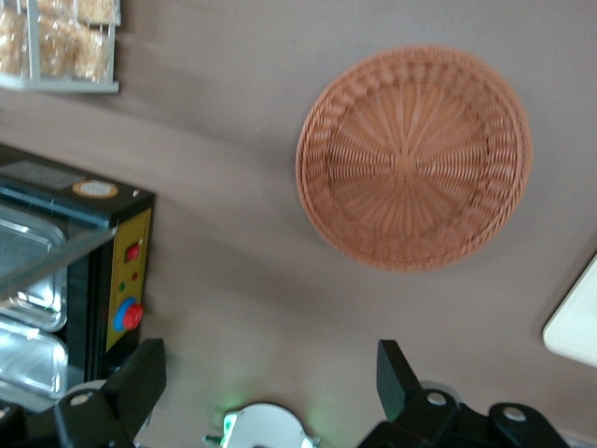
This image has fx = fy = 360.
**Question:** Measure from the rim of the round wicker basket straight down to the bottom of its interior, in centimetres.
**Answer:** 4.6 centimetres

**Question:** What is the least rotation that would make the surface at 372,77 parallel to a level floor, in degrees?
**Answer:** 60°

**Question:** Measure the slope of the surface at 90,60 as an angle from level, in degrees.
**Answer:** 11°

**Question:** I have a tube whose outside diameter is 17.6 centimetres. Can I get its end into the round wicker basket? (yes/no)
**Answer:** Yes

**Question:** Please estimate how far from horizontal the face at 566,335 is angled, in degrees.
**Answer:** 2°

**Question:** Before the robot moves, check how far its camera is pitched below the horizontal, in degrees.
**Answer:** 68°

